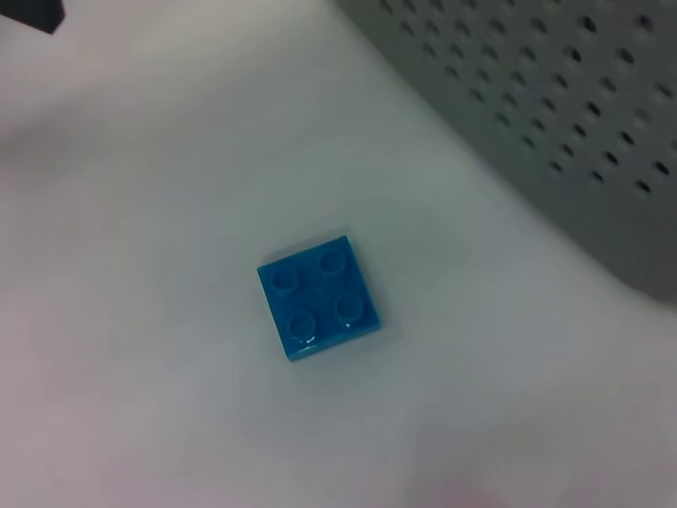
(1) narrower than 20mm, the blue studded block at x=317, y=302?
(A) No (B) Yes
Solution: A
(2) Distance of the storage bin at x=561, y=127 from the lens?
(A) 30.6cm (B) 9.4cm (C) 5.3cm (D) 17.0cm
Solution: D
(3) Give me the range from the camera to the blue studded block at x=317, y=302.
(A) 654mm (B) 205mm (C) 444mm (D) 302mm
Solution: B
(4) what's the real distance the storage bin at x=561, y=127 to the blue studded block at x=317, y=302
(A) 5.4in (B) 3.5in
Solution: B
